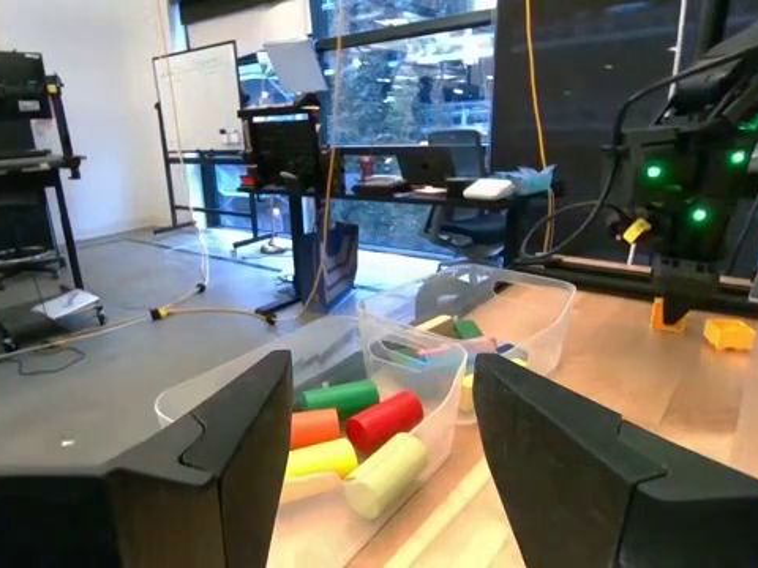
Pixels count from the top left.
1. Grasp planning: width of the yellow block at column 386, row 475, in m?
0.031 m
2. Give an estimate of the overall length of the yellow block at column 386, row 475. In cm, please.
6.7 cm
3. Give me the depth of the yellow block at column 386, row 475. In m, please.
0.327 m
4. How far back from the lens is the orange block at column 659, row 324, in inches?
23.3 in
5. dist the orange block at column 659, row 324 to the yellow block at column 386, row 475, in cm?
44.6 cm
